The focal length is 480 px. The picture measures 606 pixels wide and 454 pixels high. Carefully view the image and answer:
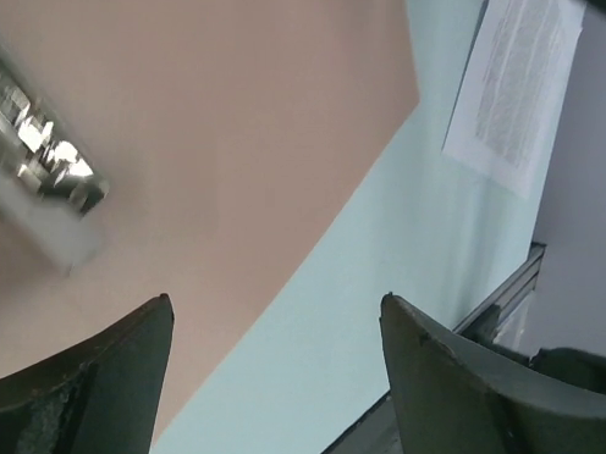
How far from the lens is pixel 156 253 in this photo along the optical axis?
18.0cm

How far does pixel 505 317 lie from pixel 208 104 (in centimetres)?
60.1

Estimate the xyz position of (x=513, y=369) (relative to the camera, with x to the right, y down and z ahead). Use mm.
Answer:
(39, 27, 89)

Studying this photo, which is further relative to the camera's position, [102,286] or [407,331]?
[102,286]

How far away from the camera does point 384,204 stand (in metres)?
0.316

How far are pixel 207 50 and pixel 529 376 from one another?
0.150 metres

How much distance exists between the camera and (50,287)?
0.488 feet

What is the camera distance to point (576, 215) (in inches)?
28.36

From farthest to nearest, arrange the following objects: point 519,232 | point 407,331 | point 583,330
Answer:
point 583,330
point 519,232
point 407,331

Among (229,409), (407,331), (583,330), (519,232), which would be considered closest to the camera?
(407,331)

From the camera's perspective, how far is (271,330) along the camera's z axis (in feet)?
0.821

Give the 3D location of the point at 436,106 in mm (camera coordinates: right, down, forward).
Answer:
(93, -84, 343)

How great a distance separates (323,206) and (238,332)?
0.081m

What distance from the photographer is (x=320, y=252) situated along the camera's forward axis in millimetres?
270

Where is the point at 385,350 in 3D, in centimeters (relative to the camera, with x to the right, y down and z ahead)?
(2.5, 3.8, 14.4)

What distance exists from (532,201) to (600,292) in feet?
0.713

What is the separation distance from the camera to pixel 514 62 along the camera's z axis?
0.451 metres

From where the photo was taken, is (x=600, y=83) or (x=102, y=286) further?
(x=600, y=83)

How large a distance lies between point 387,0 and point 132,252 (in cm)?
19.3

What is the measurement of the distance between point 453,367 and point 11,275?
127 millimetres

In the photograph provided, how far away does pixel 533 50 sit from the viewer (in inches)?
19.12

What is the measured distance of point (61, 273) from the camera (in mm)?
151

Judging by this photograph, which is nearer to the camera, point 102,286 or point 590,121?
point 102,286
